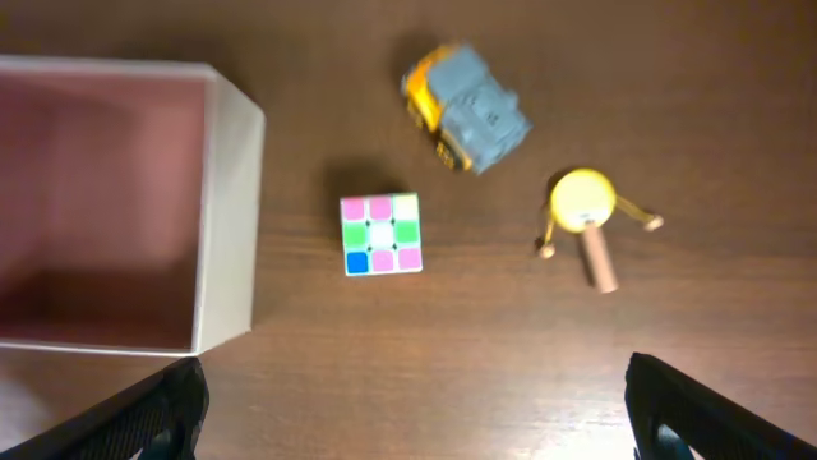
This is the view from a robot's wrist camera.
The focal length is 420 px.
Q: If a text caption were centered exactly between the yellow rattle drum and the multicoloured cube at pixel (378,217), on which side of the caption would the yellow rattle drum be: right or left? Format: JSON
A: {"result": "right"}
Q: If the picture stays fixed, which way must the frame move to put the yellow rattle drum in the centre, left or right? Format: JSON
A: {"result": "right"}
